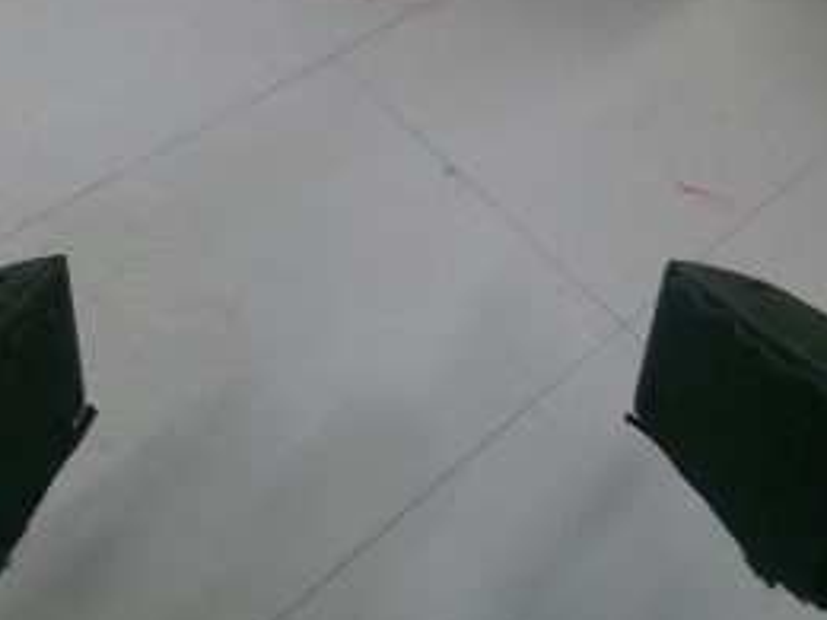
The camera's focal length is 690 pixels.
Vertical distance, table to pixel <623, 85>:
0.0 cm.
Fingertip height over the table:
2.5 cm.
